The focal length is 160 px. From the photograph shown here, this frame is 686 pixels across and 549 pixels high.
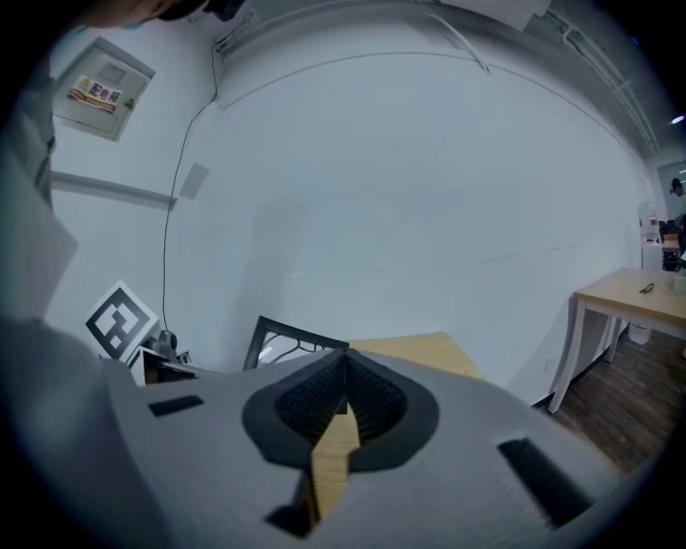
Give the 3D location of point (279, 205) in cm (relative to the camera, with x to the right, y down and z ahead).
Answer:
(-25.5, -26.0, 58.5)

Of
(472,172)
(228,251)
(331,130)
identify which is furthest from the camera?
(228,251)

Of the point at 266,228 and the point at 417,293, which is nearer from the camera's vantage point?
the point at 417,293

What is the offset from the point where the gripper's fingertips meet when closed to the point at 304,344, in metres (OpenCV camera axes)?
(-0.049, 0.051, 0.108)

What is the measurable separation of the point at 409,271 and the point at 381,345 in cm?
25.9

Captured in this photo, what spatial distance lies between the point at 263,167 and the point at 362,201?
18.60 inches

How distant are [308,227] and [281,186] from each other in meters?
0.220

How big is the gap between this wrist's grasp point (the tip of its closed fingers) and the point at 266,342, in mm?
135

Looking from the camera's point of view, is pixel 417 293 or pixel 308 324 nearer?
pixel 417 293

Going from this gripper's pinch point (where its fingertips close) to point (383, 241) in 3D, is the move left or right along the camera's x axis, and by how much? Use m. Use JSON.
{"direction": "right", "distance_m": 0.136}

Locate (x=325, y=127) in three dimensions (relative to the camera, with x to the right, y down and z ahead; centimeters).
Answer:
(-7.7, -59.4, 53.3)

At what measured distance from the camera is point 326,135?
0.534 m

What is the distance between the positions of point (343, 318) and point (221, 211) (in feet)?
2.459

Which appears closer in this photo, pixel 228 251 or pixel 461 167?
pixel 461 167

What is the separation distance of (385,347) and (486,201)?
0.622 meters

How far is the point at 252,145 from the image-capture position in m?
0.601

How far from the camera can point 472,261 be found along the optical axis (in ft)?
1.536

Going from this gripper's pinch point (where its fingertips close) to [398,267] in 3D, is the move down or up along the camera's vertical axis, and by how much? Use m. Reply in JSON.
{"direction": "up", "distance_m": 0.066}

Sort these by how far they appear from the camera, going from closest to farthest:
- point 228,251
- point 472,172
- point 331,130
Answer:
point 472,172
point 331,130
point 228,251

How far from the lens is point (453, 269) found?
18.99 inches

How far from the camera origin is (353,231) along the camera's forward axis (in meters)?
0.538

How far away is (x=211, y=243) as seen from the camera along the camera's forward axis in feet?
2.171

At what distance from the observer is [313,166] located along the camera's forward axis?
1.809 ft

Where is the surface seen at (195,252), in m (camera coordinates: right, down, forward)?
(-0.799, -0.102, 0.688)

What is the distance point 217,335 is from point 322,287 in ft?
2.160

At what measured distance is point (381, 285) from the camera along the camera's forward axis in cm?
53.1

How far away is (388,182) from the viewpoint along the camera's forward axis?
0.506 meters
